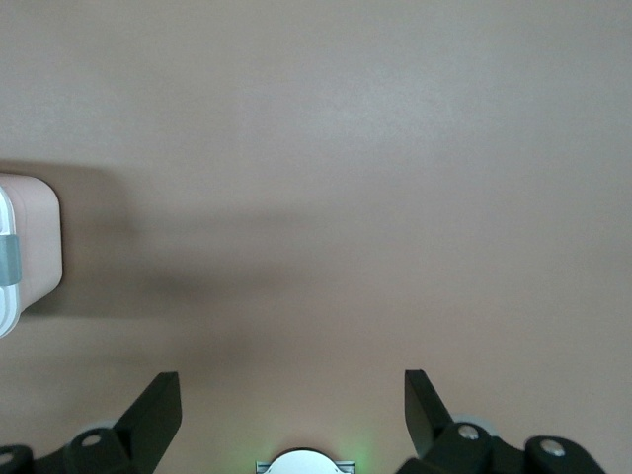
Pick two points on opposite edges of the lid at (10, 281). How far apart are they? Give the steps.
Actual size ~ 17.1 cm
Edges: (10, 203), (10, 330)
Size in pixels = 330 - 203 = 127 px
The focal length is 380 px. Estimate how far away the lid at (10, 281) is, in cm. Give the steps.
Distance = focal length * actual size / size in pixels = 380 * 17.1 / 127 = 51.2 cm
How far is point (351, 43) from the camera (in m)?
0.561
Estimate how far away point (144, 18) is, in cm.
55.7
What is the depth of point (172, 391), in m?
0.146
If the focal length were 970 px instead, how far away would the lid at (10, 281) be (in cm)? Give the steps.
Distance = focal length * actual size / size in pixels = 970 * 17.1 / 127 = 130.6 cm
